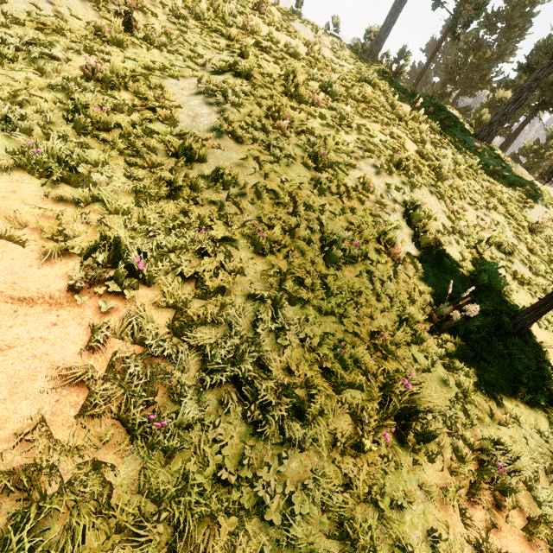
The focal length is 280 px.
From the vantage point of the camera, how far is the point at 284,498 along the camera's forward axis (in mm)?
2104

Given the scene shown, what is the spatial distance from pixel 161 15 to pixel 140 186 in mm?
6360

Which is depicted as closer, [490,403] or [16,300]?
[16,300]

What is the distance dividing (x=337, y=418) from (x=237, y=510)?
1.13m

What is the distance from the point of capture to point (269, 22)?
10.9m

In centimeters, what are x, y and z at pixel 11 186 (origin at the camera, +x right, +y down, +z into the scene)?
(-292, -100, 305)

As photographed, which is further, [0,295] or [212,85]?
[212,85]

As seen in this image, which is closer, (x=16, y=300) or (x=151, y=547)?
(x=151, y=547)

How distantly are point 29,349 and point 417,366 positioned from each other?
3963mm

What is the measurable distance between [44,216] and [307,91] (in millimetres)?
6560

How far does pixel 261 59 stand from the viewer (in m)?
7.20

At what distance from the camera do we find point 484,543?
2.54 m

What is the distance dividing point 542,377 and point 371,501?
3975 millimetres

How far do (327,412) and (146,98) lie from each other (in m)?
5.70

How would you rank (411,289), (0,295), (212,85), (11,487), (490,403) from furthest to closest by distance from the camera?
(212,85), (411,289), (490,403), (0,295), (11,487)

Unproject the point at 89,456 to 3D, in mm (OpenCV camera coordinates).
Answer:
(-1337, 1287, 1976)

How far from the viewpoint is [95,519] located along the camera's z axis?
1.75 m

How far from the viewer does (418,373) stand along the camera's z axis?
11.5ft

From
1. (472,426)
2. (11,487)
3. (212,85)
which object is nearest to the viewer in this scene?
(11,487)

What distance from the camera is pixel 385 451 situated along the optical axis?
2.64m

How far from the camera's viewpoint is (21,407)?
6.44 ft

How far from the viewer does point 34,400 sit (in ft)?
6.61

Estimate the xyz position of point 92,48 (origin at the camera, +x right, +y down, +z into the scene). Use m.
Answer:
(-3.34, -4.13, 5.01)
